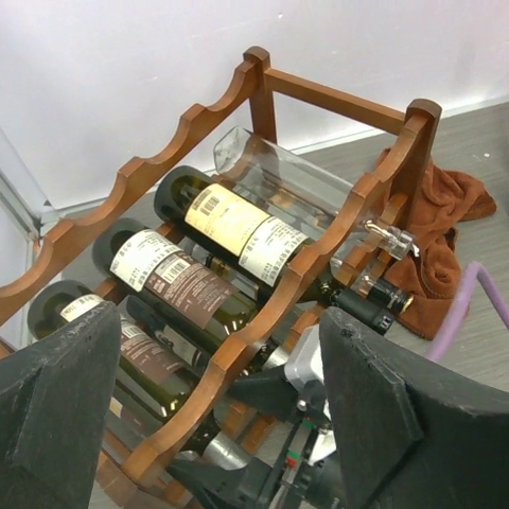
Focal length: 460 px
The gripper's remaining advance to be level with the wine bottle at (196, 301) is 6.6 in.
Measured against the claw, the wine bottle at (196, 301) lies left.
